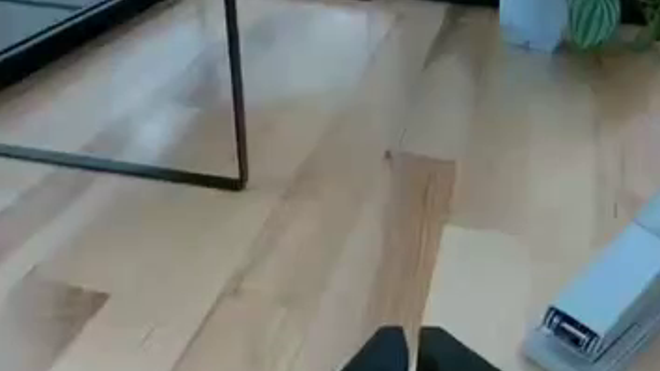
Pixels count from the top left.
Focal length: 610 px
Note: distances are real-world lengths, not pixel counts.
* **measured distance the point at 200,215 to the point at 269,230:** 4 centimeters
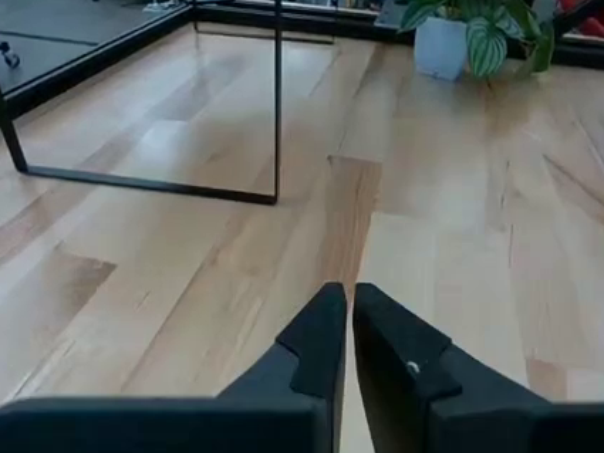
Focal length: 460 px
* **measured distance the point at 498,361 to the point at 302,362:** 20 centimeters
